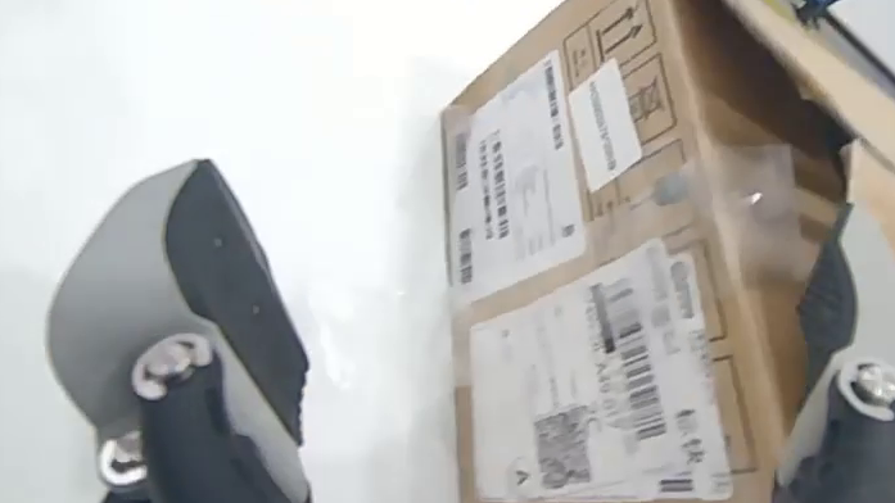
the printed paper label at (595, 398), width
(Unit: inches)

around 3.2 inches

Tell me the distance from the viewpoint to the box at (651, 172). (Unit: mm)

around 234 millimeters

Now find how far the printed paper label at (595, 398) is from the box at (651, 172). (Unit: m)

around 0.087 meters

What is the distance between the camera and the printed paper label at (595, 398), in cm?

around 22.9 centimeters

